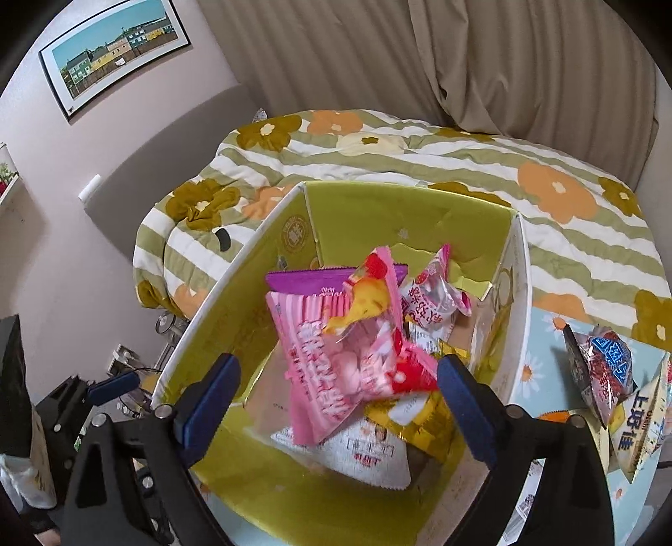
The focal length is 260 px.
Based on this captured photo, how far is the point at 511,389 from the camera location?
0.123 metres

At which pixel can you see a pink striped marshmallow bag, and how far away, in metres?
(332, 370), 0.159 metres

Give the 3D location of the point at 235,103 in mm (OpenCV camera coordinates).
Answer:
(-558, -1010, 1076)

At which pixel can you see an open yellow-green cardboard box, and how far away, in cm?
(378, 219), 28.9 cm

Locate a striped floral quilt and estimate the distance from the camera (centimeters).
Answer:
[420,151], 81.8 centimeters

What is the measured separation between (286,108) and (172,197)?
86.9 centimetres

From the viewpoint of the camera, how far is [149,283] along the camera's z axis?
73.9cm

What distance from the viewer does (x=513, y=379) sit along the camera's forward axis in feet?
0.416

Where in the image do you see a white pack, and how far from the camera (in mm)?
[361,450], 164 mm

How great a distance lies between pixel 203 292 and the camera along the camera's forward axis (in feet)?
2.347

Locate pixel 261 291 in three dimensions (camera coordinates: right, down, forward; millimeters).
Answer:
(-84, 5, 278)

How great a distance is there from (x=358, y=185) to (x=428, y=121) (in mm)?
1105

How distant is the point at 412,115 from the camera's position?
1029 mm

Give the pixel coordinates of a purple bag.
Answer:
(311, 279)

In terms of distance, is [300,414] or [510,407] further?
[300,414]

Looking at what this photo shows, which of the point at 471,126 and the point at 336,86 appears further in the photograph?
the point at 336,86

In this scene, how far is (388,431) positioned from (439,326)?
0.125 metres

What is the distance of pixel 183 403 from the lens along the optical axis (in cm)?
7.3

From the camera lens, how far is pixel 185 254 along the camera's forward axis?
0.755 metres

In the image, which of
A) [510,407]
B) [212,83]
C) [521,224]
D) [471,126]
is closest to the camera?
[510,407]

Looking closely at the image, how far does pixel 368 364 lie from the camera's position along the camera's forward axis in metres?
0.158

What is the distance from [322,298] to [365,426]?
0.102m
